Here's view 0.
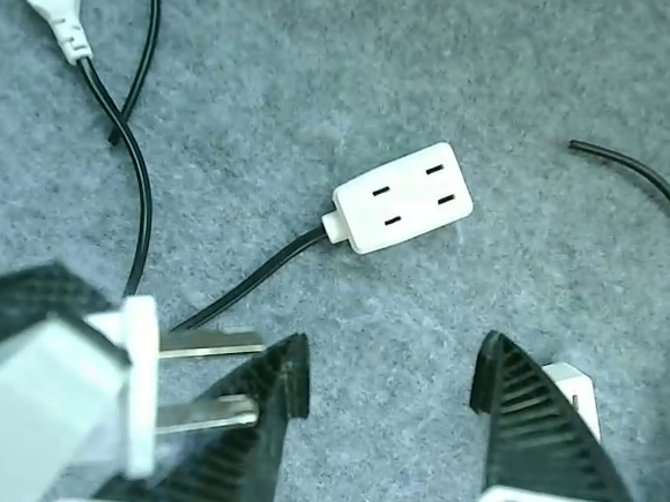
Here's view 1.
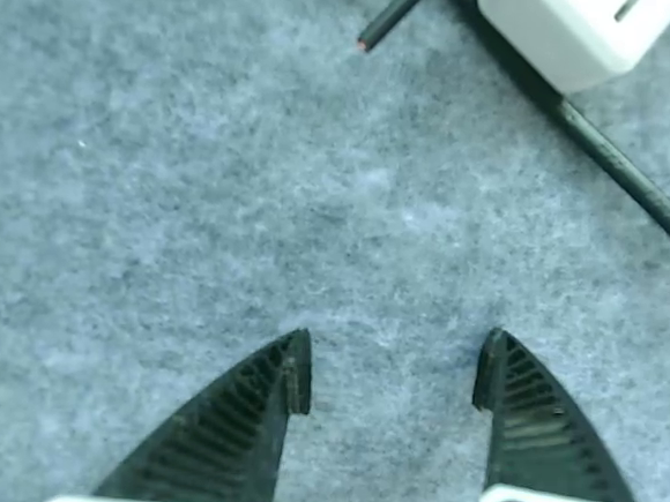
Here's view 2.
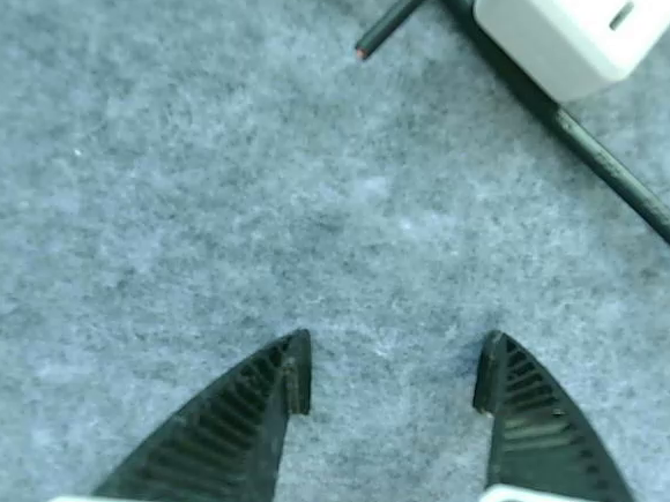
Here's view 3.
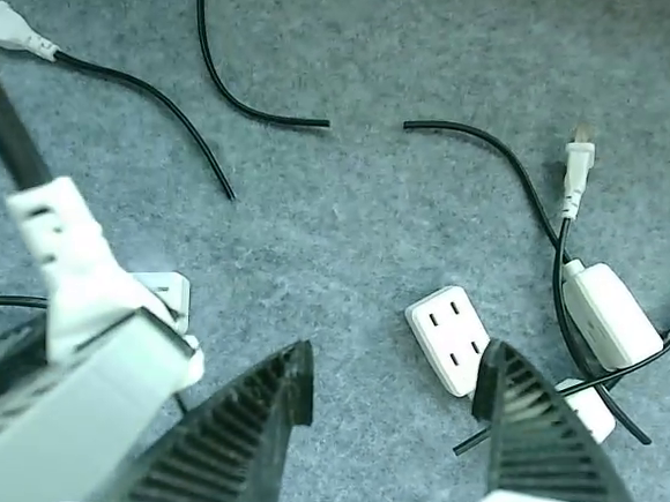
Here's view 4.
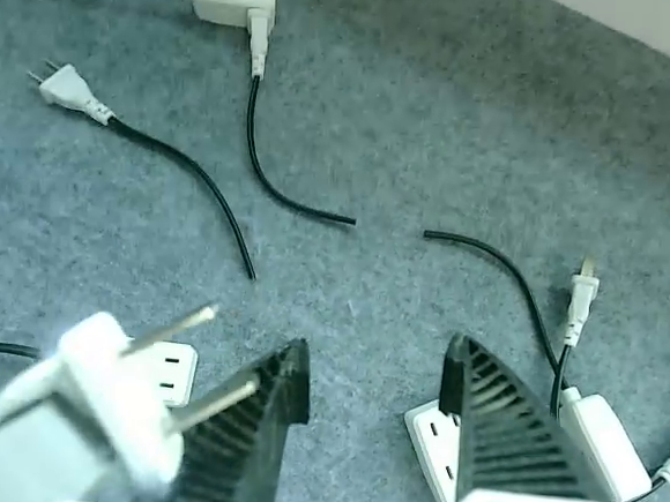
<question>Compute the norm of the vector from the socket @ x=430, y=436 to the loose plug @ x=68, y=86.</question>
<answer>28.8 centimeters.</answer>
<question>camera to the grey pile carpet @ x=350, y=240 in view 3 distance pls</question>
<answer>28.4 centimeters.</answer>
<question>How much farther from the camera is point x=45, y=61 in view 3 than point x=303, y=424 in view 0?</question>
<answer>8.4 centimeters.</answer>
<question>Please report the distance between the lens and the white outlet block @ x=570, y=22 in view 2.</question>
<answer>10.3 centimeters.</answer>
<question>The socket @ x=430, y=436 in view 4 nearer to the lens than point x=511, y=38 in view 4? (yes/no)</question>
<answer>Yes.</answer>
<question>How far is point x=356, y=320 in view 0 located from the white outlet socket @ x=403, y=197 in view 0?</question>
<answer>5.6 centimeters.</answer>
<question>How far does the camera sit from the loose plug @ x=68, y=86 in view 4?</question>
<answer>32.0 centimeters.</answer>
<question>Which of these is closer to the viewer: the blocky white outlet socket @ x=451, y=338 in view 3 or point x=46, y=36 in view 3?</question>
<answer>The blocky white outlet socket @ x=451, y=338 in view 3.</answer>
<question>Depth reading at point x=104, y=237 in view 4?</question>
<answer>29.8 centimeters.</answer>
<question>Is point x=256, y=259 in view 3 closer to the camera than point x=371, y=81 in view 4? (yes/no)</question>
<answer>Yes.</answer>
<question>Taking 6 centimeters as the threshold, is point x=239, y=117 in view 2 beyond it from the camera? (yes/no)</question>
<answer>Yes.</answer>
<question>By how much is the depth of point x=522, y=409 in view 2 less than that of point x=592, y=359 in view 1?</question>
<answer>4.9 centimeters.</answer>
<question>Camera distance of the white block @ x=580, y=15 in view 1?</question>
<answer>10.8 centimeters.</answer>
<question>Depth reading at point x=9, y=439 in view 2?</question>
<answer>14.6 centimeters.</answer>
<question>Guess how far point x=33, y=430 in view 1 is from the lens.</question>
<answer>15.0 centimeters.</answer>
